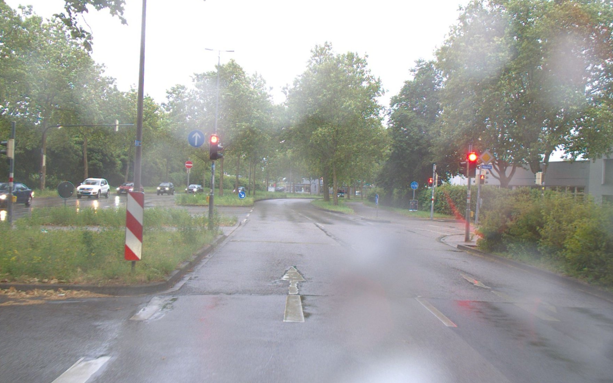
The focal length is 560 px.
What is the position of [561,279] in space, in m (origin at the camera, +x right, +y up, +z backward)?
(5.11, -1.68, -11.19)

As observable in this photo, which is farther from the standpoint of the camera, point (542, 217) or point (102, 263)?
point (542, 217)

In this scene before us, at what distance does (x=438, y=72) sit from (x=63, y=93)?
3671 cm

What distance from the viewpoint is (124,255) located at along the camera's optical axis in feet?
30.3

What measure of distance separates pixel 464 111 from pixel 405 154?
11.9 m

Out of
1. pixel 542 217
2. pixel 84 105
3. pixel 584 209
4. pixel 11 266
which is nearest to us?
pixel 11 266

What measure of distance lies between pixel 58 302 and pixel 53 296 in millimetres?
161

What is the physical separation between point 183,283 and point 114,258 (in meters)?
2.08

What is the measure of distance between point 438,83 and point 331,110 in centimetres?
1242

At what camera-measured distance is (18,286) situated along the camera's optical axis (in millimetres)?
8145

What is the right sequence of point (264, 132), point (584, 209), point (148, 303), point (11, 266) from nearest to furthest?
point (148, 303), point (11, 266), point (584, 209), point (264, 132)

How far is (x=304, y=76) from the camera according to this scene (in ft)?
167

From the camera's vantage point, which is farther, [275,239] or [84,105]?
[84,105]

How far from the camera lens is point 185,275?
932 centimetres

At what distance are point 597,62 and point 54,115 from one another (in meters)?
41.9

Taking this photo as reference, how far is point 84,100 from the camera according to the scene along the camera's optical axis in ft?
154

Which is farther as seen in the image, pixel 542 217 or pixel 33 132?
pixel 33 132

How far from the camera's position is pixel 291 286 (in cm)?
876

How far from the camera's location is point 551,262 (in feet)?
41.0

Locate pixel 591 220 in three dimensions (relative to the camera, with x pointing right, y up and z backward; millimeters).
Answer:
(5741, -565, -11245)

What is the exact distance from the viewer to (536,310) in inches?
305

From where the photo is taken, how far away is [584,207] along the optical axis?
42.2 feet

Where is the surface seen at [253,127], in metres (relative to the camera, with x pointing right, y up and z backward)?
(-5.03, 5.82, -53.81)
